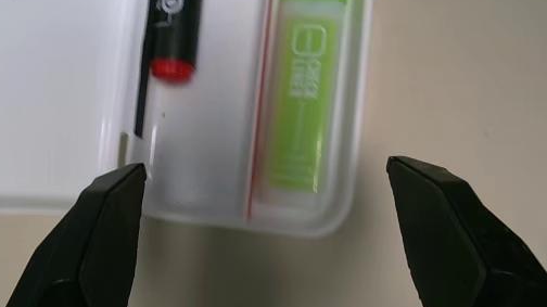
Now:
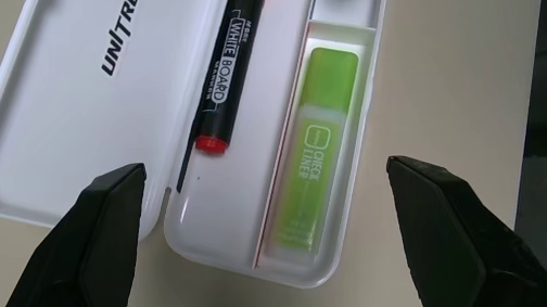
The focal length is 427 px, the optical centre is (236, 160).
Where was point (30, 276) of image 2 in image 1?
on the gripper
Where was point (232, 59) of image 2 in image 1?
out of view
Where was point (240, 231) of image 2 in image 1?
[224, 176]
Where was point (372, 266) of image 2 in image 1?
hidden
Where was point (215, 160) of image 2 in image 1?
[180, 89]
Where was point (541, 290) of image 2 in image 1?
on the gripper
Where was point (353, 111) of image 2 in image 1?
out of view
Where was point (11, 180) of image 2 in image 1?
out of view
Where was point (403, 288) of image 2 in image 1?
hidden
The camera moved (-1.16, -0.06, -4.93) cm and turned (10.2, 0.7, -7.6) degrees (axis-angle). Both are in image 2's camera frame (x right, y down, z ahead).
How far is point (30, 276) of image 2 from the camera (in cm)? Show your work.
In image 1: it moves with the camera, so can't triangulate
Depth by eye ≈ 7.7 cm
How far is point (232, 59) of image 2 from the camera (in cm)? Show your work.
In image 1: out of view, so can't triangulate
Depth by eye ≈ 22.6 cm
